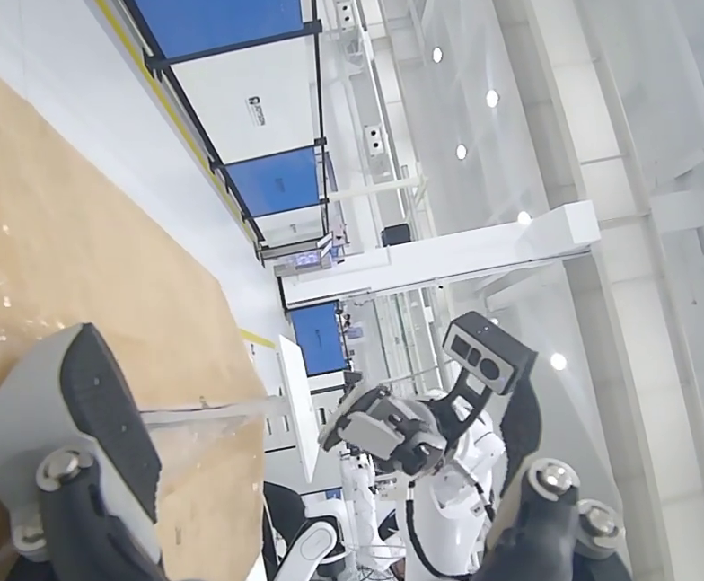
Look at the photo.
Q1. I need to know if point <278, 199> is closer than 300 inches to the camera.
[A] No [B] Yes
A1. B

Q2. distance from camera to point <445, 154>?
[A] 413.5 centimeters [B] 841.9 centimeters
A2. B

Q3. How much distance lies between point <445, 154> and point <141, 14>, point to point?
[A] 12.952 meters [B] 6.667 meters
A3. B

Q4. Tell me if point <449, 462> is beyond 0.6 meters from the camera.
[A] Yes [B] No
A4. B

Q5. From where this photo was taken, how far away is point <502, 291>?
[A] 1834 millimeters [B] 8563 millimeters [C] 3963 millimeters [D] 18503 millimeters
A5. B

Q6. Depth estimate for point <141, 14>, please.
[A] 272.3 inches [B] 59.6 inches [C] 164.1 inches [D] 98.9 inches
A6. D

